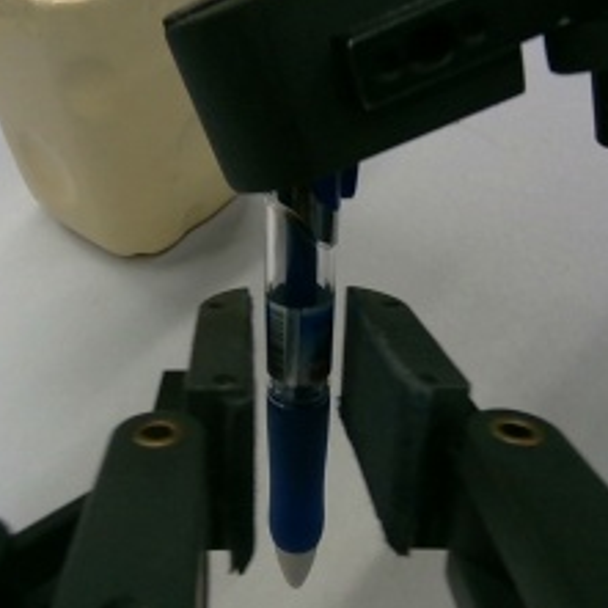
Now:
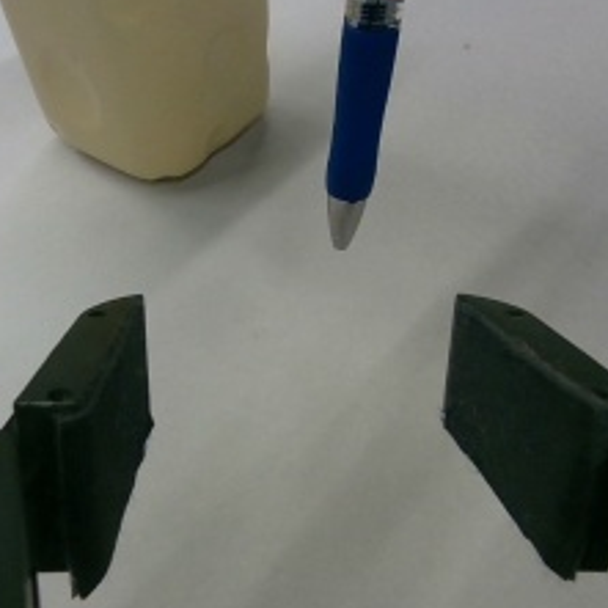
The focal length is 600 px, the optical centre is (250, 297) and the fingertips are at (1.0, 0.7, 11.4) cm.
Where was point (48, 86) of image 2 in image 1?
[28, 163]
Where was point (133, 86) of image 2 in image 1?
[103, 171]
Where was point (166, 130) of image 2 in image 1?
[138, 210]
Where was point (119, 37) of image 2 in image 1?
[87, 127]
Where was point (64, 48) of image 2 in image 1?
[39, 131]
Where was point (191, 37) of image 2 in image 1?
[159, 127]
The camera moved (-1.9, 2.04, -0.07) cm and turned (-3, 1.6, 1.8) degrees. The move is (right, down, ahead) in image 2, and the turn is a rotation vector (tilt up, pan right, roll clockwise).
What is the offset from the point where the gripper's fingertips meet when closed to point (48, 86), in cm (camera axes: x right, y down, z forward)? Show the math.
Same point in image 1: (28, 163)
Lens distortion: small
Without the rotation = (28, 163) rotated by (3, -1.6, -1.8) degrees = (1, 135)
Parallax in y = 135 - 86 = 49 px
Pixels from centre = 135 - 297 = -162 px
Depth = (focal length · move down - pixels from centre · move ahead) / parallax = (600 · 2.04 - (-162) · (-0.07)) / 49 = (1224 - 11.34) / 49 = 1212.66 / 49 = 24.7 cm
Right of the camera = (x - centre x) · depth / focal length = (48 - 250) · 24.7 / 600 = -8.3 cm
Down from the camera = (y - centre y) · depth / focal length = (86 - 297) · 24.7 / 600 = -8.7 cm
From the fingertips = (right, down, depth) - fingertips = (-8.3, -8.7, 24.7) - (1.0, 0.7, 11.4) = (-9.3, -9.4, 13.3) cm
Would the fingertips close on that exact spot? no
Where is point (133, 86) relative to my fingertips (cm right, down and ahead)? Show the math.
Same point in image 1: (103, 171)
Lens distortion: small
Without the rotation = (103, 171) rotated by (3, -1.6, -1.8) degrees = (79, 142)
Parallax in y = 142 - 86 = 56 px
Pixels from centre = 142 - 297 = -155 px
Depth = (focal length · move down - pixels from centre · move ahead) / parallax = (600 · 2.04 - (-155) · (-0.07)) / 56 = (1224 - 10.85) / 56 = 1213.15 / 56 = 21.7 cm
Right of the camera = (x - centre x) · depth / focal length = (133 - 250) · 21.7 / 600 = -4.2 cm
Down from the camera = (y - centre y) · depth / focal length = (86 - 297) · 21.7 / 600 = -7.6 cm
From the fingertips = (right, down, depth) - fingertips = (-4.2, -7.6, 21.7) - (1.0, 0.7, 11.4) = (-5.2, -8.3, 10.3) cm
Would the fingertips close on that exact spot? no
